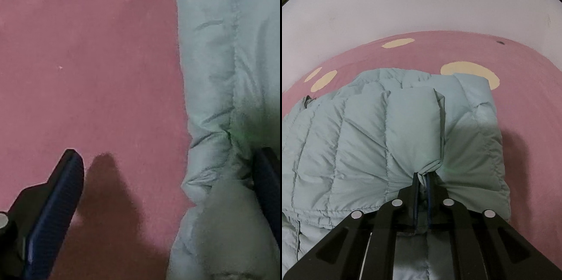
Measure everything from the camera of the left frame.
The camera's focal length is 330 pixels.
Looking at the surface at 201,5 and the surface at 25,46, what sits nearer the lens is the surface at 201,5.
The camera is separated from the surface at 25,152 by 14 centimeters.
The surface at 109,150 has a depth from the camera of 14 centimeters.
